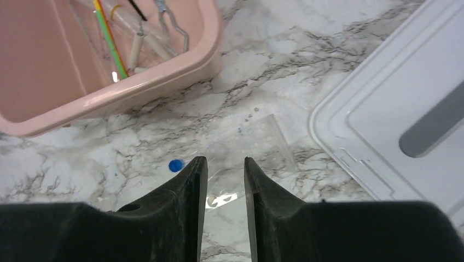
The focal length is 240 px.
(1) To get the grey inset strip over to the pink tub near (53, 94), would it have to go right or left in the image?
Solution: left
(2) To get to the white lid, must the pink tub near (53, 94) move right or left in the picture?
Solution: right
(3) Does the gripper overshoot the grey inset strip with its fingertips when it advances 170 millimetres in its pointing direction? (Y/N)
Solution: Y.
